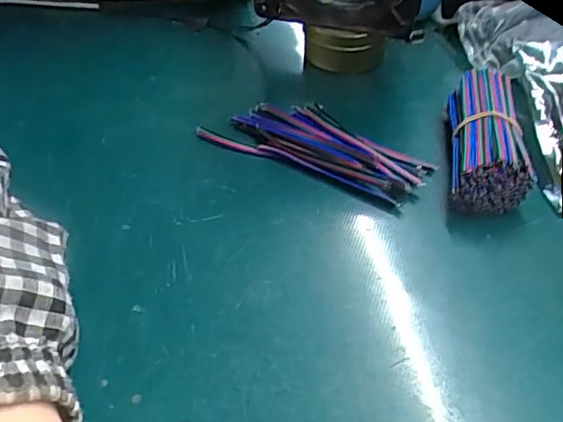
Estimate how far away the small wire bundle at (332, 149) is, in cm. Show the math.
Edge pixels: (196, 129), (437, 168)
Real size ≈ 15.5 cm
Apparent size = sqrt((437 - 196)^2 + (168 - 129)^2) = 244 px
Focal length ≈ 550 px
Distance from the camera = focal length * real size / apparent size = 550 * 15.5 / 244 = 34.9 cm
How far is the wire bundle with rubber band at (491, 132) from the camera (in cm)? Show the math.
Edge pixels: (487, 68), (492, 213)
Real size ≈ 8.7 cm
Apparent size = sqrt((492 - 487)^2 + (213 - 68)^2) = 145 px
Distance from the camera = focal length * real size / apparent size = 550 * 8.7 / 145 = 33.0 cm
